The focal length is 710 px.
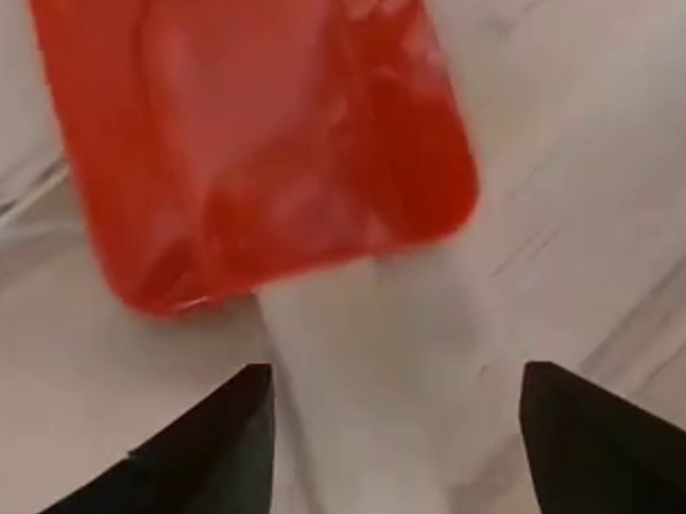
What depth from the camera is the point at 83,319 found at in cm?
11.6

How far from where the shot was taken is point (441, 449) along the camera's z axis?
0.12m

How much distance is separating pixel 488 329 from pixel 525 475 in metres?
0.03

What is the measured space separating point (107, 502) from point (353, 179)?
68mm

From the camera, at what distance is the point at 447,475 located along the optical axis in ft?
0.39

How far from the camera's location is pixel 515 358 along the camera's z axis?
0.406 ft

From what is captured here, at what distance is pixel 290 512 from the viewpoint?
4.56 inches

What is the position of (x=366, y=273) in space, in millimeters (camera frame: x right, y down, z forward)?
(4, 3, 122)

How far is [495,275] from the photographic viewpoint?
12.5 cm

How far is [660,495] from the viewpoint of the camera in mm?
68

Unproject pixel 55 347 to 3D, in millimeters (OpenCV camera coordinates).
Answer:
(-47, 15, 115)

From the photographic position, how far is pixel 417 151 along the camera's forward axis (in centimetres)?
12.2

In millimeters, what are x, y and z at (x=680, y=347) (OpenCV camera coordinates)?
(61, 16, 128)

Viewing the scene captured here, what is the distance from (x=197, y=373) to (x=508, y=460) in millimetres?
55

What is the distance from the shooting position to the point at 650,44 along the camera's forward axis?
0.14 m

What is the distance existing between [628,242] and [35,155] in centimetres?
10.5

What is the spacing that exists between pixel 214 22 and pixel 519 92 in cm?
5.6

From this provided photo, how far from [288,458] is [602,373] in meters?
0.06
